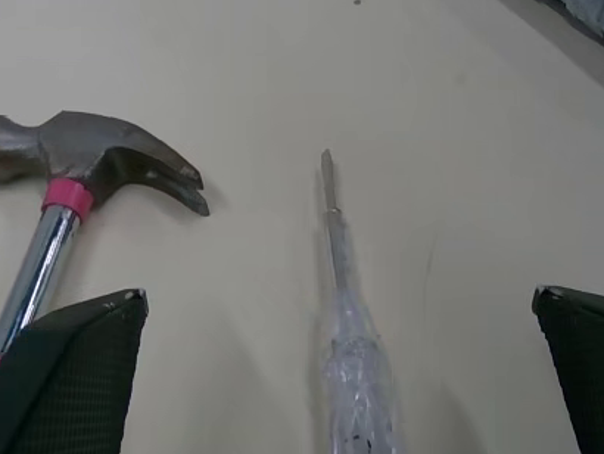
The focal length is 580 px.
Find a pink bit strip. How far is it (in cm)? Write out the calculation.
Pixel: (65, 192)
Edges: (47, 189), (91, 205)
Size in pixels = √((91 − 47)² + (205 − 189)²) = 47 px
Physical size ≈ 1.2 cm
Distance from the camera = focal length × physical size / size in pixels = 580 × 1.2 / 47 = 14.8 cm
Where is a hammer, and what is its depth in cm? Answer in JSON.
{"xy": [87, 154], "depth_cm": 15.7}
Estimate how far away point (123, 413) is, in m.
0.09
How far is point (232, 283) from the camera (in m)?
0.14
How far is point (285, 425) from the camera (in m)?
0.12
